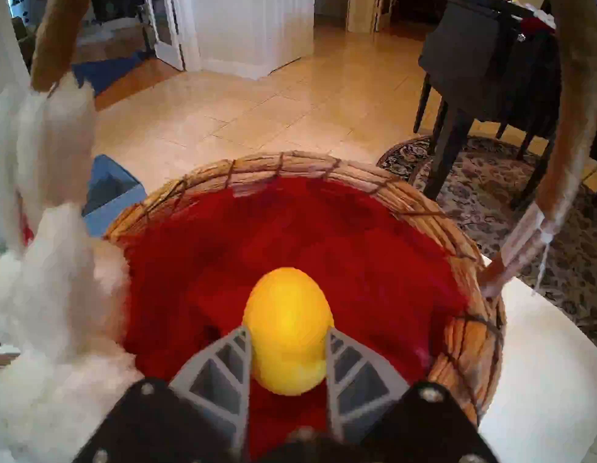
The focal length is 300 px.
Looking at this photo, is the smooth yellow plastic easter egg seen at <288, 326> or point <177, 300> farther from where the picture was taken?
point <177, 300>
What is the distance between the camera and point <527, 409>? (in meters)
0.207 meters
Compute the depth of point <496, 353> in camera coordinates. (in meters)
0.125 meters
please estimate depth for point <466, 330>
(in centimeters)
13.1 centimeters
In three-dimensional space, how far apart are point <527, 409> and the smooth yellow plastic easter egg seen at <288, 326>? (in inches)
9.6 inches
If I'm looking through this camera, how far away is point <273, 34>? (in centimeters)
269.8 centimeters
